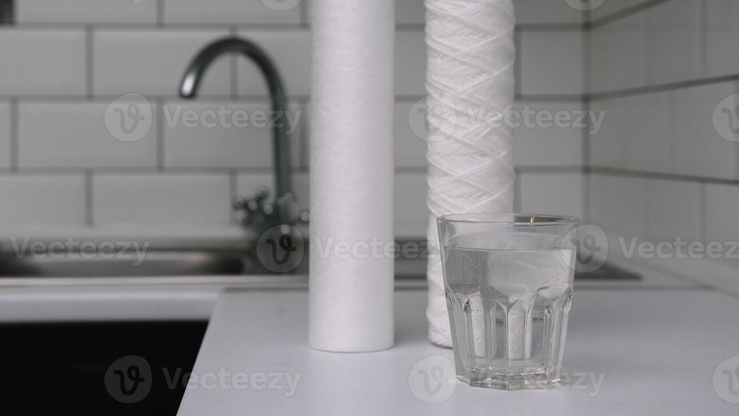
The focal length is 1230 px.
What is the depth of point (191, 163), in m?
1.52
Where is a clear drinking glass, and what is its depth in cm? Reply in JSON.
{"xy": [508, 296], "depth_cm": 87.4}
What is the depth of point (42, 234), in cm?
146.2
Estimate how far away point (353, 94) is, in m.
0.93
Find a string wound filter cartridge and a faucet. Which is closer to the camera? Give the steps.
String wound filter cartridge: at (465, 117), depth ≈ 93.0 cm
Faucet: at (279, 130), depth ≈ 140.6 cm
Compare the depths: 93.0 < 140.6
Answer: string wound filter cartridge
